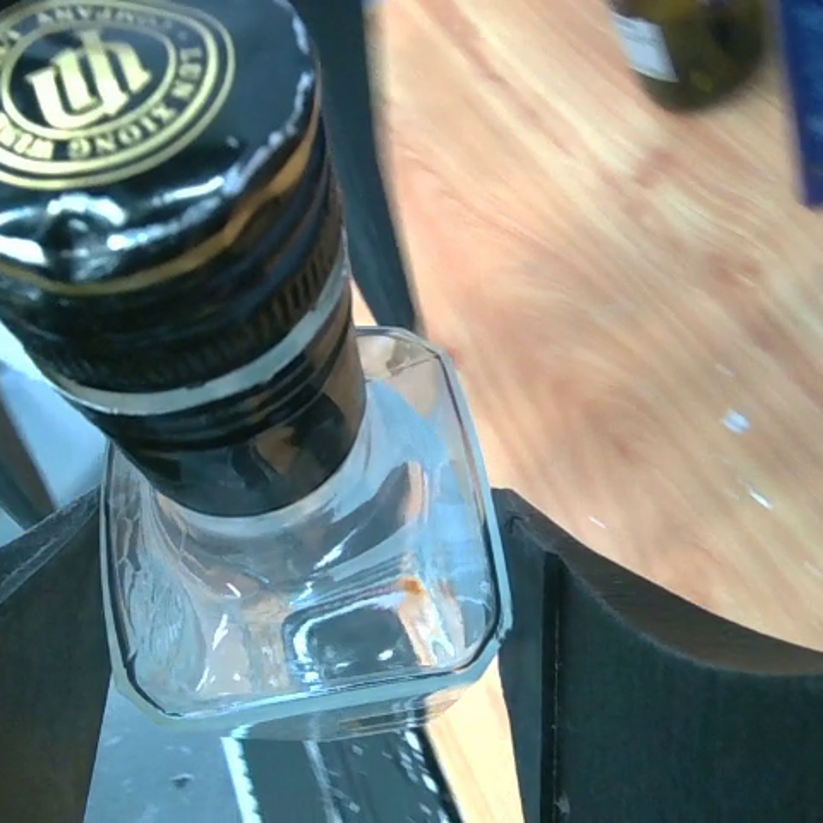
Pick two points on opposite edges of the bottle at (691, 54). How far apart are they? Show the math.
Real span ≈ 7.5 cm
Edges: (626, 54), (762, 54)
Apparent span = 762 − 626 = 136 px
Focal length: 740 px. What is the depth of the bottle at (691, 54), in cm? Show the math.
Distance = focal length × real span ÷ apparent span = 740 × 7.5 ÷ 136 = 40.8 cm
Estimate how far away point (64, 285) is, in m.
0.067
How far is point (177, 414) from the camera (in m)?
0.083
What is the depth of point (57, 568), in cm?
10.5
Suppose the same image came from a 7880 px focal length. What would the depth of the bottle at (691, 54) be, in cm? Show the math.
Distance = focal length × real span ÷ apparent span = 7880 × 7.5 ÷ 136 = 434.6 cm
